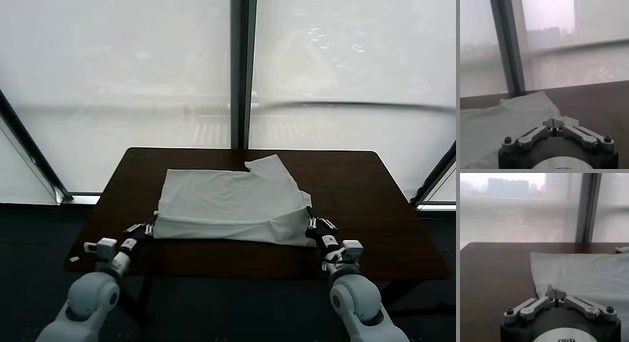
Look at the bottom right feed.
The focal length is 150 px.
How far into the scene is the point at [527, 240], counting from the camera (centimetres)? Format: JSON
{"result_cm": 79.0}
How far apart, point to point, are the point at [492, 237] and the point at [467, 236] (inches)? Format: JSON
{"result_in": 4.6}
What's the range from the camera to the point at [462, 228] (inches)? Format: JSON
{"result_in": 28.3}
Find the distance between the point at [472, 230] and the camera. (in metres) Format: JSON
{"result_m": 0.730}
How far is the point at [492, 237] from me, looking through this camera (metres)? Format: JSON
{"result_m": 0.757}
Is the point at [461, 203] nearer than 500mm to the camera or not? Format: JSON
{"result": false}
